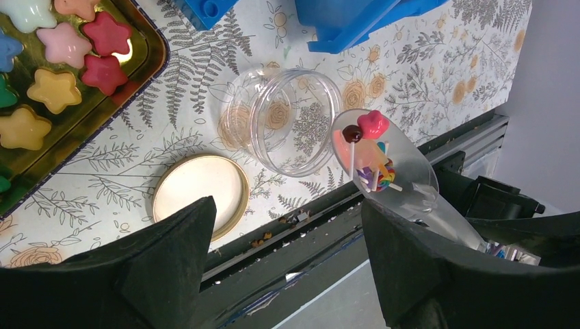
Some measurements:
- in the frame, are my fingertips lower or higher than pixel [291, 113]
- Lower.
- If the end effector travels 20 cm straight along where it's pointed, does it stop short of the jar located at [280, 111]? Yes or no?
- No.
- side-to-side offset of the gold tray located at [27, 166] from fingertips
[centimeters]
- Left by 15.7 cm.
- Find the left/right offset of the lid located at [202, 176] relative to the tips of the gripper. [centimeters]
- Left by 7.4 cm.
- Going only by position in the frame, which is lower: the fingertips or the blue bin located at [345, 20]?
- The fingertips.
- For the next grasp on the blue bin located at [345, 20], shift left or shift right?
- Right.
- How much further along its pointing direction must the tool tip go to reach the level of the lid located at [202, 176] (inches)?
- 2.9 in.
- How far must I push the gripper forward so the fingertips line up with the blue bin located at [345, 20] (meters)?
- 0.135 m.
